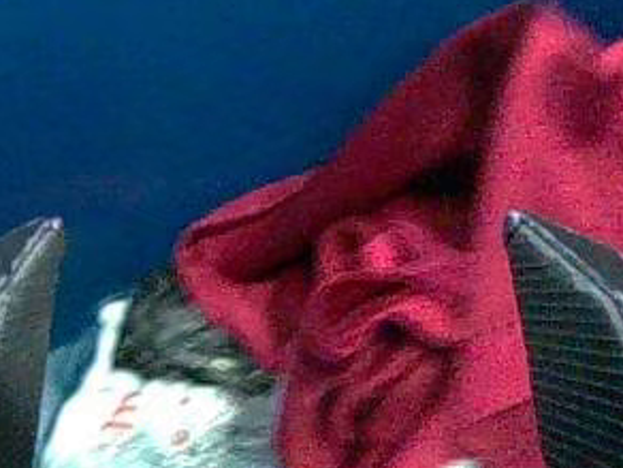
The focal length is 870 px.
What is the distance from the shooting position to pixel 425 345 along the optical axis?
0.868 ft

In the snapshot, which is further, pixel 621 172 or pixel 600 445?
pixel 621 172

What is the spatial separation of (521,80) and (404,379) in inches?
3.64

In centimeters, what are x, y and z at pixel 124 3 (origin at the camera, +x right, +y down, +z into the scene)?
(-6.2, -7.7, 28.5)

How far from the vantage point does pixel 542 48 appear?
258 mm

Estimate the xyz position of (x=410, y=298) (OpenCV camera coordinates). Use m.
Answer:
(0.027, 0.018, 0.261)

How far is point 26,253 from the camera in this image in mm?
96

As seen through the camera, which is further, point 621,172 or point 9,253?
point 621,172

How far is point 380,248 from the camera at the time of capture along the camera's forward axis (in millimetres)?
324

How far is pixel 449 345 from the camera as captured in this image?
0.257 metres

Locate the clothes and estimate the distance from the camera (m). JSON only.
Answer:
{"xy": [278, 244], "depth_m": 0.385}

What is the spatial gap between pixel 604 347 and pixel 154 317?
0.334 metres

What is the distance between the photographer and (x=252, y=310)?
1.322 feet

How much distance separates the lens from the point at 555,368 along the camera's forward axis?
104 millimetres

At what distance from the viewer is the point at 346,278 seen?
0.263 meters

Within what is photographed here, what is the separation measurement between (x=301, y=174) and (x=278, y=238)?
3.3 centimetres

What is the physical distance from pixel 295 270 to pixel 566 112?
162mm
